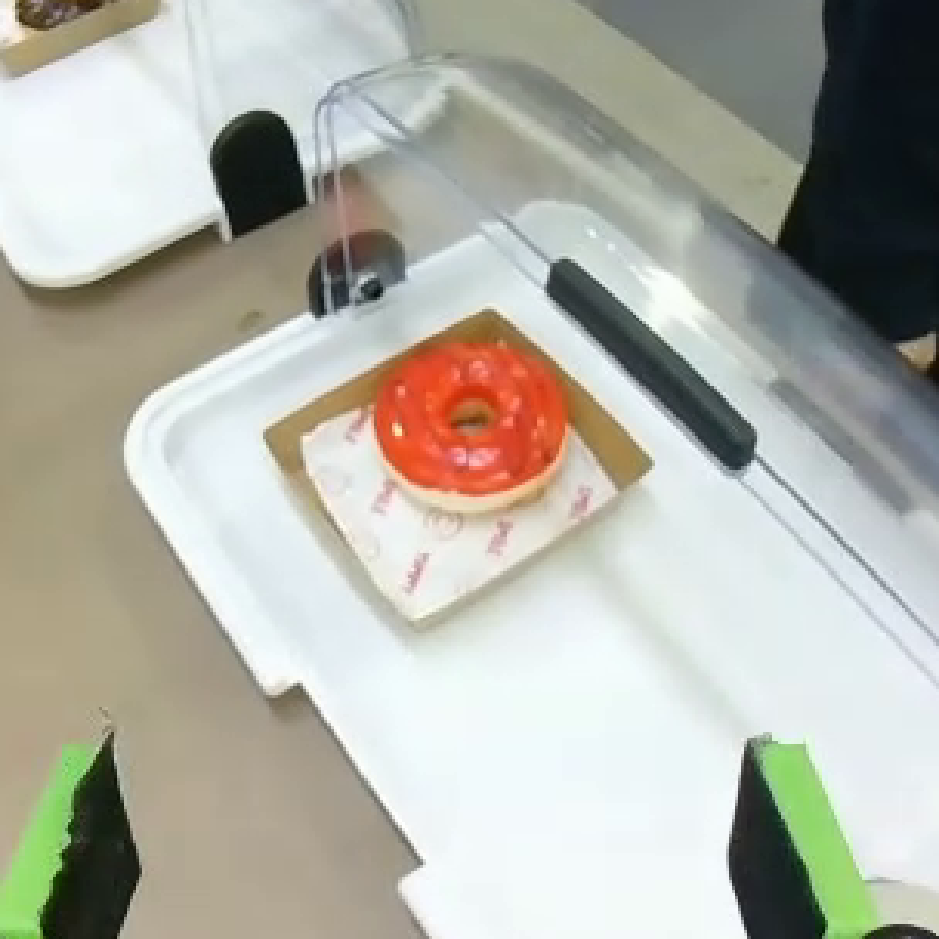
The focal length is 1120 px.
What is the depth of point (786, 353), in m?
0.348
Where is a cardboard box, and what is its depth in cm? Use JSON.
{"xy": [20, 47], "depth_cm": 76.4}
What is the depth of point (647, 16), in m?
2.347
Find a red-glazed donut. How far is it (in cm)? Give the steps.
Position in the image: (464, 412)
Edge pixels: (375, 427), (566, 427)
Span in pixels = 566 − 375 = 191 px
True span ≈ 9.1 cm
Distance from the camera = focal length × true span ÷ span in pixels = 1120 × 9.1 ÷ 191 = 53.4 cm
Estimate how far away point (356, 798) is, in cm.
46.5
